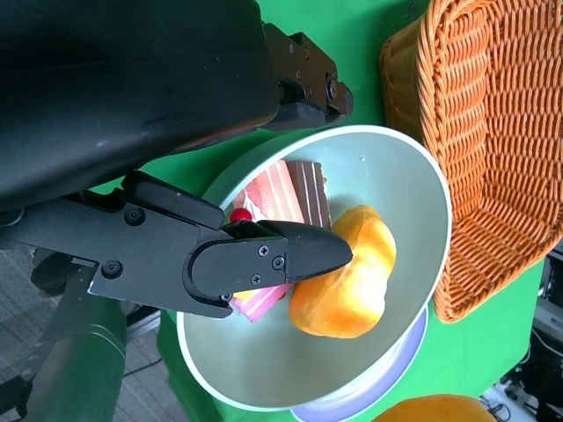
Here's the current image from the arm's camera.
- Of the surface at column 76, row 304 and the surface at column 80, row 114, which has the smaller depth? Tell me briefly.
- That's the surface at column 80, row 114.
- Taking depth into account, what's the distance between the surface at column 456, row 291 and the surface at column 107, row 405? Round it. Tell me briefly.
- About 16 inches apart.
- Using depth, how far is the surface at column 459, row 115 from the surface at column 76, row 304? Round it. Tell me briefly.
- The distance is about 21 inches.
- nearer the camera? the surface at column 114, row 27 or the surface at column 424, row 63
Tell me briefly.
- Looks like the surface at column 114, row 27.
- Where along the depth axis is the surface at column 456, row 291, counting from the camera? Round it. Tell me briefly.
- Maybe 14 inches.
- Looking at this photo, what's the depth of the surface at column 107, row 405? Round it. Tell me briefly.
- Maybe 16 inches.
